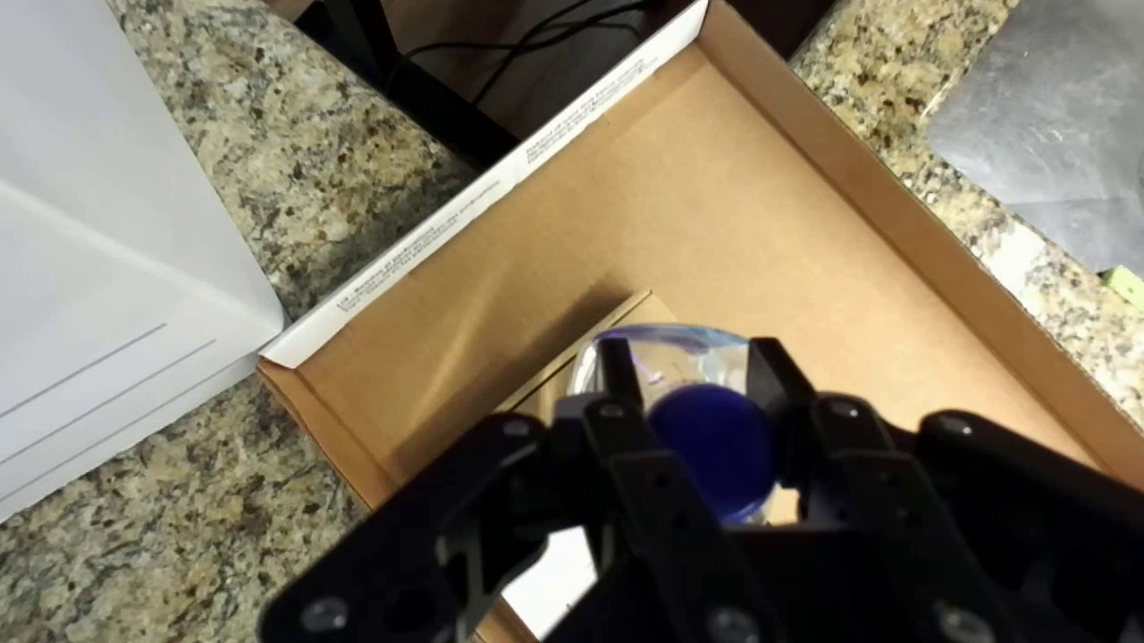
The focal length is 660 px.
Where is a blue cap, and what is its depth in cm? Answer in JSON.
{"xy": [709, 422], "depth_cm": 14.5}
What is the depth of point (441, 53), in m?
1.24
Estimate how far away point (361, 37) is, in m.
1.01
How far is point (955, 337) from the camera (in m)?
0.39
